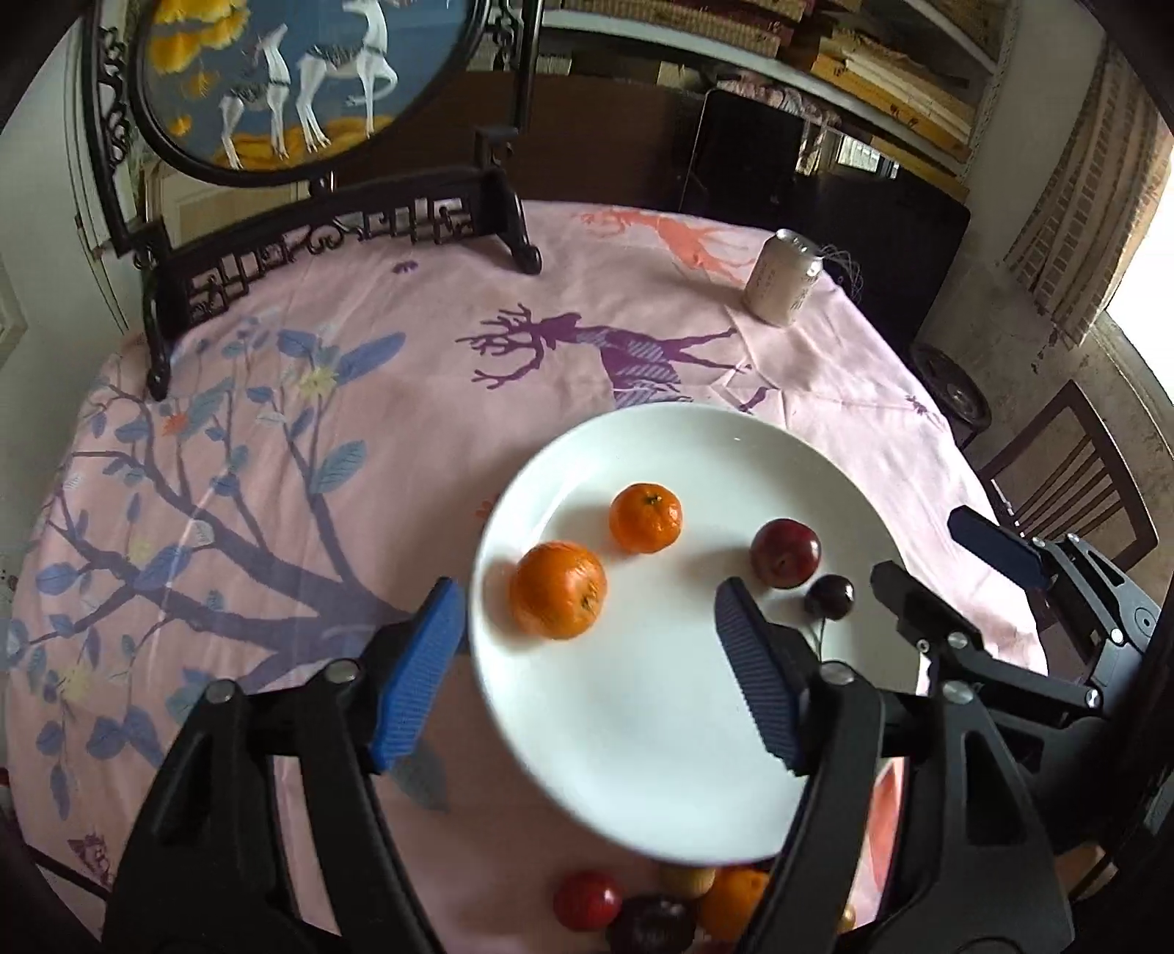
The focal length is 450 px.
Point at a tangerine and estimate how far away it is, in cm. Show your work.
Location: (556, 584)
Edge pixels: (545, 636), (569, 542)
Size in the image = sqrt((569 - 545)^2 + (636 - 542)^2) = 97 px
Actual size: about 4.3 cm
Depth = focal length * actual size / size in the image = 450 * 4.3 / 97 = 19.9 cm
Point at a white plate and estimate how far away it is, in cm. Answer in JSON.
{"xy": [629, 720], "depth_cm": 18.7}
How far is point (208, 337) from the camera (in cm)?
29.4
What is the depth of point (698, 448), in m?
0.275
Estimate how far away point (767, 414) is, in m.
0.322
